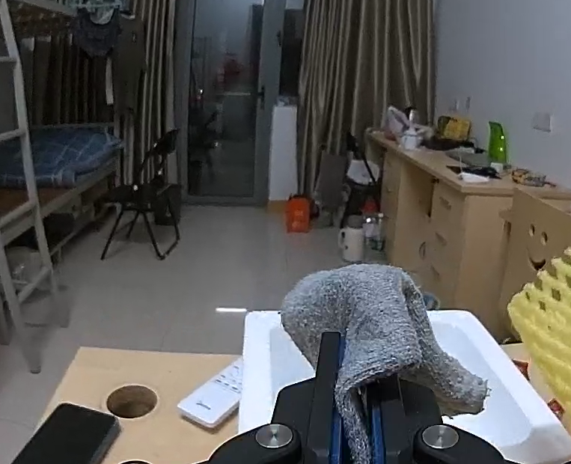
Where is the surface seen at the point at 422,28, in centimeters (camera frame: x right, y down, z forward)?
(105.9, -164.6, 332.6)

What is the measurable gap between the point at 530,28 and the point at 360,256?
1.686 m

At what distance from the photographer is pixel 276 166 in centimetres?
379.4

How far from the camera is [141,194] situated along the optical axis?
288.0 centimetres

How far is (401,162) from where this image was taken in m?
2.573

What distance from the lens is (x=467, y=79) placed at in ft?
9.310

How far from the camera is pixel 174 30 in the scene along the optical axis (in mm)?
3404

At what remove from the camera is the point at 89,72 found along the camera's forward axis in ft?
11.049

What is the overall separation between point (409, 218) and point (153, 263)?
1.542 m

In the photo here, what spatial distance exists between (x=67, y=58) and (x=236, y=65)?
1.449 metres

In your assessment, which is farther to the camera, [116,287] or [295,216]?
[295,216]

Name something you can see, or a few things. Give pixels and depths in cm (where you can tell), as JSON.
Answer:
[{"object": "white foam box", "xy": [495, 377]}, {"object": "grey sock", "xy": [373, 327], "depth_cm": 9.8}, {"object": "white remote", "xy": [212, 398], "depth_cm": 45.7}, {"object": "wooden table", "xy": [171, 372], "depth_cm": 52.4}]

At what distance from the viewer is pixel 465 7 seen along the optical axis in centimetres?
279.4

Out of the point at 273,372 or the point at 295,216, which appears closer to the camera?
the point at 273,372

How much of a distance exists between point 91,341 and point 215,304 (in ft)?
2.172

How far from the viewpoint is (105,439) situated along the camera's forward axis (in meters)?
0.393

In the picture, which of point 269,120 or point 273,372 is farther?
point 269,120

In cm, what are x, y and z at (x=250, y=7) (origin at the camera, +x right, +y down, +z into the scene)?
(-33.7, -183.3, 346.7)
